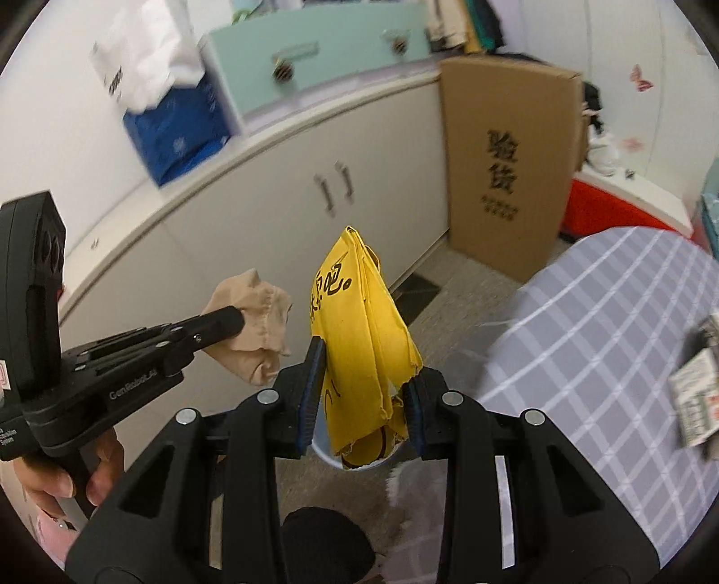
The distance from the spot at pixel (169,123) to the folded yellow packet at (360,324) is 67.4 centimeters.
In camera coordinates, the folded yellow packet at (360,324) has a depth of 10.5 centimeters.
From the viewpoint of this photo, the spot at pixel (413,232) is 104.1 centimeters away.
